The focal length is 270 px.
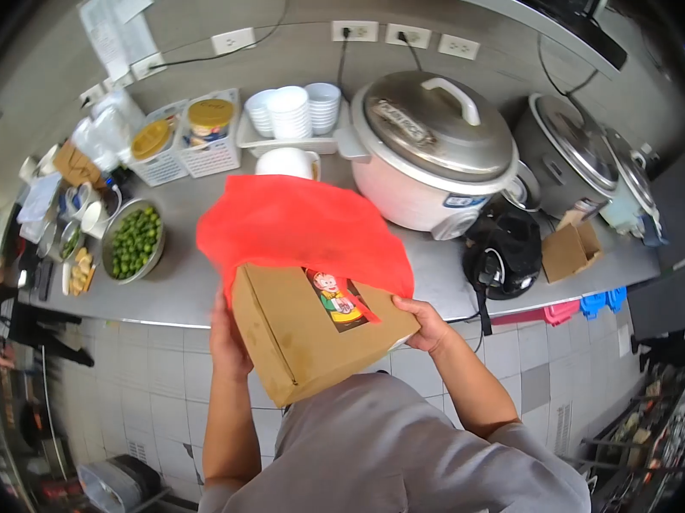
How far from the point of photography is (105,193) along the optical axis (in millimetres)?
676

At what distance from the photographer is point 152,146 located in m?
0.559

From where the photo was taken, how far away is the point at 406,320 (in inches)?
16.44

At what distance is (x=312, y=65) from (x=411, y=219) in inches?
22.45

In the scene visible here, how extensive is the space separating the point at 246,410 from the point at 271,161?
0.573 meters

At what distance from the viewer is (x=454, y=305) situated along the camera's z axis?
23.63 inches

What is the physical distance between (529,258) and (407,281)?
39.9cm

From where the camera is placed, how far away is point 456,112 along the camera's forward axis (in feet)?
1.434

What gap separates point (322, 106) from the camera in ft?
2.110

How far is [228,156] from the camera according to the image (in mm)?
663

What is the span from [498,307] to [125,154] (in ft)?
4.008

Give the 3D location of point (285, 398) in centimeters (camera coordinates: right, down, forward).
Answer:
(-6.2, 15.4, 25.2)

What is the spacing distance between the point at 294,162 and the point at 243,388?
0.533 m

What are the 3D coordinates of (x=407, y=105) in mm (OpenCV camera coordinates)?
(123, -287, 432)

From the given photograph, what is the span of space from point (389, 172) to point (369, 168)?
2.43 inches

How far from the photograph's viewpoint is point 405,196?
51.8cm

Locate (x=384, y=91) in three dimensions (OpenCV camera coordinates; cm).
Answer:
(8.8, -34.6, 47.2)

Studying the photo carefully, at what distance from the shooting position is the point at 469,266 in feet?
2.028
